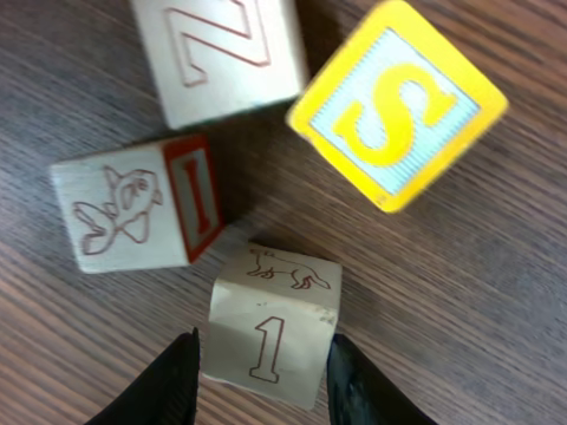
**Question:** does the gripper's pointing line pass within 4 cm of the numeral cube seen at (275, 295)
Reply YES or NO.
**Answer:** YES

